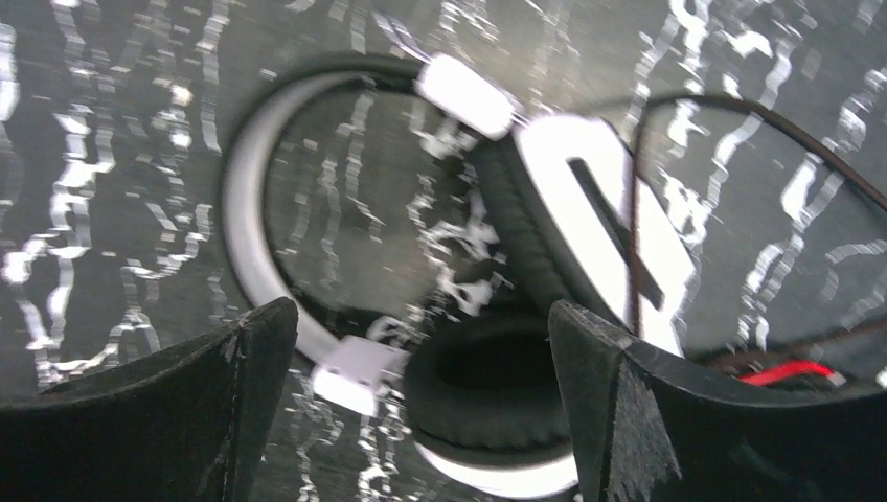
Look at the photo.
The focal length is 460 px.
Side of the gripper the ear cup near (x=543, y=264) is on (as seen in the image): right
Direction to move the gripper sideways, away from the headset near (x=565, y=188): left.
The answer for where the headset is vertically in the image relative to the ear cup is up.
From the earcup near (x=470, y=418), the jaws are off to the left as seen in the photo.
